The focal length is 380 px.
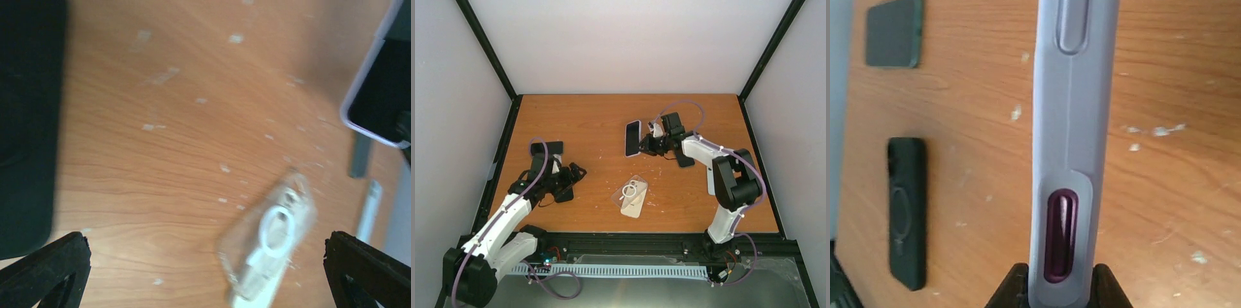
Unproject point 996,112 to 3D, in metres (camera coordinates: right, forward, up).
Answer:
(-0.028, 0.282, 0.031)

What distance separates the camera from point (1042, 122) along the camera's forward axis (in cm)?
6.3

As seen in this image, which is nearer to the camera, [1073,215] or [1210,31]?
[1073,215]

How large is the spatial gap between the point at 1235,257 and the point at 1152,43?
104mm

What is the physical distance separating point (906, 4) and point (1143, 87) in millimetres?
303

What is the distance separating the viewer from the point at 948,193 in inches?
13.50

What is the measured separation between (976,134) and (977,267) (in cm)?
10.6

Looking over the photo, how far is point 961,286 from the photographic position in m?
0.327

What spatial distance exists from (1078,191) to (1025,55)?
0.672 feet

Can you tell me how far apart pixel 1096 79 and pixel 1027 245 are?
8.30 inches

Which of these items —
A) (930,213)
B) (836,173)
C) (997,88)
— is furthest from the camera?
(836,173)

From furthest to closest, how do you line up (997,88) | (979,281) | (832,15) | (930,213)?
(832,15)
(930,213)
(979,281)
(997,88)

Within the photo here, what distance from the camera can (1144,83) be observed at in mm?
184

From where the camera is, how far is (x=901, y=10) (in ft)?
1.316

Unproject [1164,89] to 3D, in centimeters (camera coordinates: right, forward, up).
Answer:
(6.1, 17.6, 3.0)

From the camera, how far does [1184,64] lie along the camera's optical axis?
6.60 inches

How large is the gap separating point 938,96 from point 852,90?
27.7cm

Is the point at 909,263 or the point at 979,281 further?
the point at 909,263

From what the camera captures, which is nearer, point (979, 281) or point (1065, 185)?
point (1065, 185)

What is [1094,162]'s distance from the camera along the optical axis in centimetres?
6.4

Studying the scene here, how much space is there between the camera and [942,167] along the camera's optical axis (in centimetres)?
35.0

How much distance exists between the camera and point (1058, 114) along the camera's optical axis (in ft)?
0.205

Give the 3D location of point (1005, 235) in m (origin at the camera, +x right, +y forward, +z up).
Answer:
(-0.021, 0.276, -0.059)
